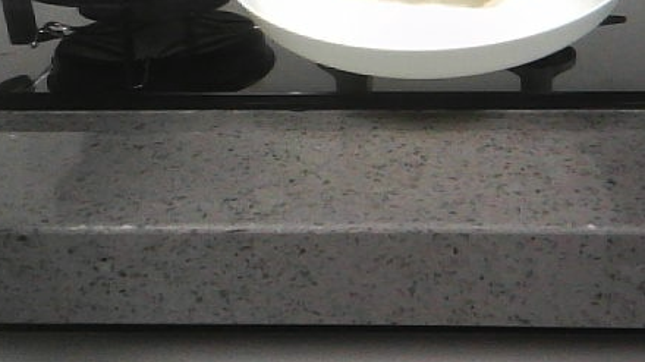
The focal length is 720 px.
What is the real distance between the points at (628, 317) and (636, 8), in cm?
62.7
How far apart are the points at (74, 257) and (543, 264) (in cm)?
15.4
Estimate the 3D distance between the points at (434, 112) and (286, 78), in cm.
58.4
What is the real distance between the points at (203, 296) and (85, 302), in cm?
4.0
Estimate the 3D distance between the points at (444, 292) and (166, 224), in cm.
9.4
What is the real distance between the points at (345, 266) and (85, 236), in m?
0.09
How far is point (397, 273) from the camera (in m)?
0.24
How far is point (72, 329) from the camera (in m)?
0.29
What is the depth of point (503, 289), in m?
0.24
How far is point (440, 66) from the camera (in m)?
0.26
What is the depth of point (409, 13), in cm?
30.4
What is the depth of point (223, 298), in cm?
24.3
